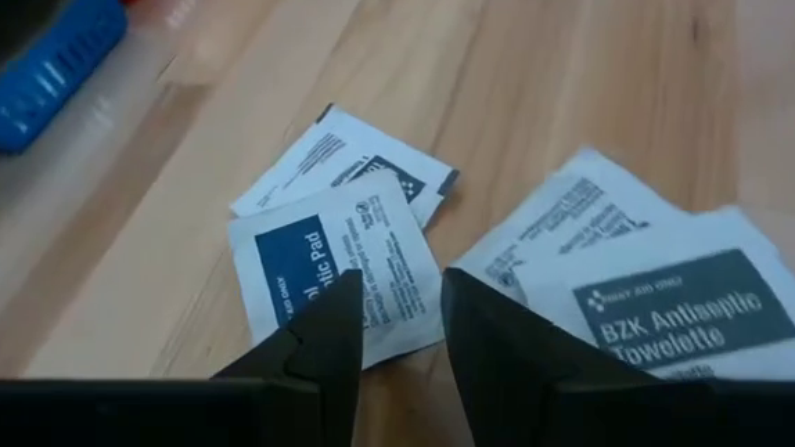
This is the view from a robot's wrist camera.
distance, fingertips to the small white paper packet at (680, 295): 5.8 centimetres
